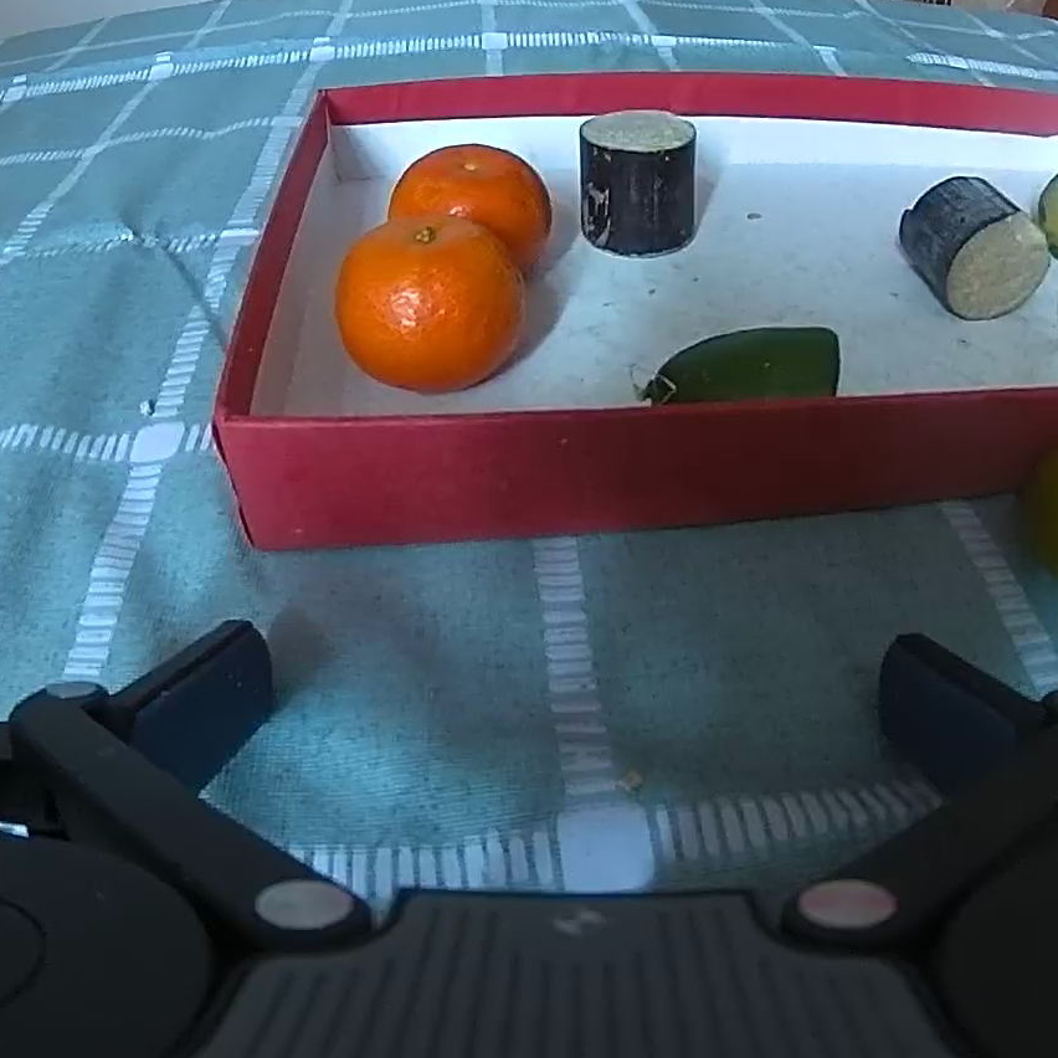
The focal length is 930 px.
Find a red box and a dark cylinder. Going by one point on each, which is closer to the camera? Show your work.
Red box: at (322, 477), depth ≈ 16.3 cm
Dark cylinder: at (638, 158), depth ≈ 24.7 cm
Depths: 16.3 < 24.7
Closer to the camera: red box
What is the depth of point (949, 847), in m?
0.066
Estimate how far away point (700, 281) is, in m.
0.258
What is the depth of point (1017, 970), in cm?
4.9
